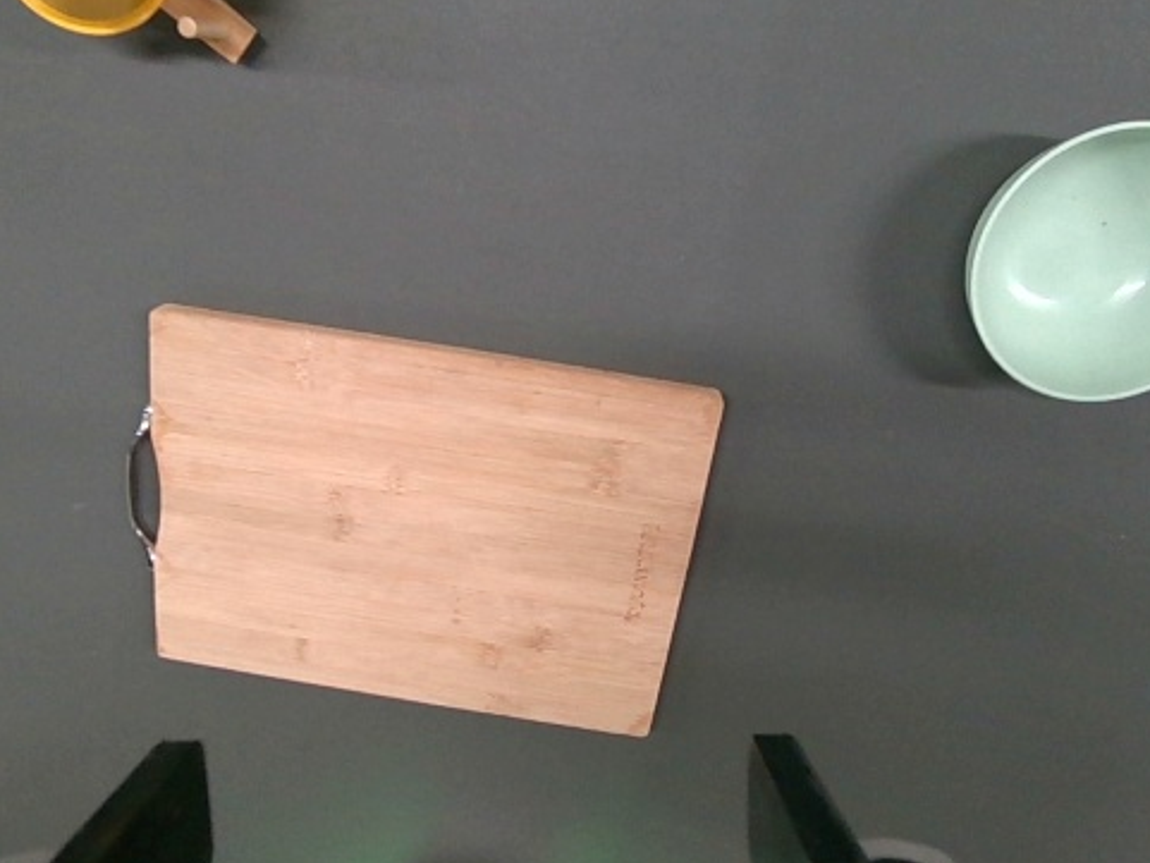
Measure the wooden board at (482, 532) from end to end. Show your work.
Physical span ≈ 32.5 cm
Edges: (159, 481), (688, 565)
Apparent span = √((688 − 159)² + (565 − 481)²) = 536 px
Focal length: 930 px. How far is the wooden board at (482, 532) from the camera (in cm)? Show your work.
Distance from the camera = focal length × physical span ÷ apparent span = 930 × 32.5 ÷ 536 = 56.4 cm
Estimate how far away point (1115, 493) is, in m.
0.536
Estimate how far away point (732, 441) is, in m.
0.541
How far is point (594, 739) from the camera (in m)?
0.623
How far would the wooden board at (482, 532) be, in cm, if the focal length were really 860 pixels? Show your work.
Distance from the camera = focal length × physical span ÷ apparent span = 860 × 32.5 ÷ 536 = 52.1 cm
